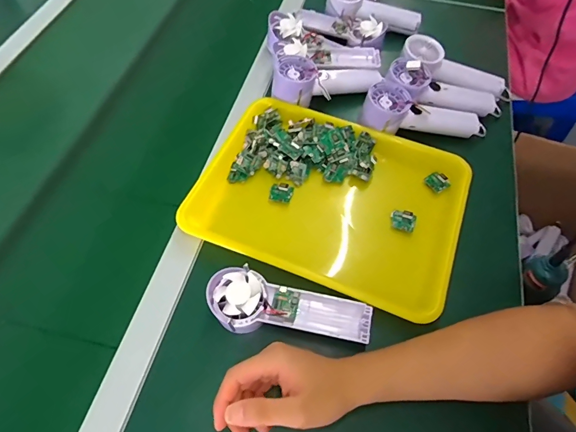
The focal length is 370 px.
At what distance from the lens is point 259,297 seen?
39.9 centimetres

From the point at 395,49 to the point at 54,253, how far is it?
2.925ft

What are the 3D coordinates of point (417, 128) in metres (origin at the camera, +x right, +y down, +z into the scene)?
(0.192, -0.129, 0.544)

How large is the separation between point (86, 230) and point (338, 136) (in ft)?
2.511

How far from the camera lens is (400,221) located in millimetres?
485

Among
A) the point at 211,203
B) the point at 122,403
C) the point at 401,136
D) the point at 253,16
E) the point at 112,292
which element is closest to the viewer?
the point at 122,403

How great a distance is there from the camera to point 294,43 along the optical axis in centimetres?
61.5

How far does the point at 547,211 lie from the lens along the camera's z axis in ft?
3.552

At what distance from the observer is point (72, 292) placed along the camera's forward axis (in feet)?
3.096

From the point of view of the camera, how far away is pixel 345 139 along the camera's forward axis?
53.1 centimetres

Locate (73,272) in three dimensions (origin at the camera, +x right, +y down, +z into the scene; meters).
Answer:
(-0.532, 0.140, 0.960)

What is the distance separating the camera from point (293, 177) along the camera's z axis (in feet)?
1.698

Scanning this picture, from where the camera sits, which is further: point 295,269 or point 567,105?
point 567,105

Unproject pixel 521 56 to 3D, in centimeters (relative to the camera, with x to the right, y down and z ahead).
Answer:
(56.7, -38.7, 88.3)

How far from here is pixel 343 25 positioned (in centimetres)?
64.9

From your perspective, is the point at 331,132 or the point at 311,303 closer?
the point at 311,303

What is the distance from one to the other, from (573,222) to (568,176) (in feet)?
0.561

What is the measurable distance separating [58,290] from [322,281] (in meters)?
0.764

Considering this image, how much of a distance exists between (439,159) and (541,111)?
0.763 metres

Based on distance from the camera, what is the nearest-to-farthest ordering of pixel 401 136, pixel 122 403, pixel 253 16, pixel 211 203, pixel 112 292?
pixel 122 403, pixel 211 203, pixel 401 136, pixel 253 16, pixel 112 292

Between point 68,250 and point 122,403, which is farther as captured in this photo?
point 68,250

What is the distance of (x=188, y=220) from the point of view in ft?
1.559

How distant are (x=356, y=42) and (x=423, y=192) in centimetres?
29.7
